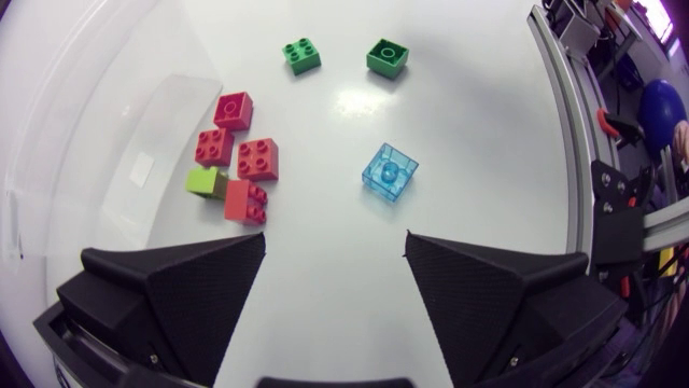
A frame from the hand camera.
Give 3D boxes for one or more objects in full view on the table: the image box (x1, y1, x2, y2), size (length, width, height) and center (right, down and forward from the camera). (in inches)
1. red toy brick: [225, 180, 268, 225], [1.2, 1.1, 1.2], [-3.0, 0.4, 7.3] in
2. translucent blue toy brick: [362, 143, 419, 202], [1.4, 1.3, 0.9], [1.4, -0.6, 7.4] in
3. lime green toy brick: [366, 39, 409, 79], [1.5, 1.4, 0.9], [1.8, -5.2, 8.5] in
4. red toy brick: [214, 92, 253, 131], [1.4, 1.4, 0.9], [-4.2, -3.1, 8.4] in
5. lime green toy brick: [282, 38, 321, 75], [1.3, 1.3, 0.9], [-1.7, -5.6, 8.8] in

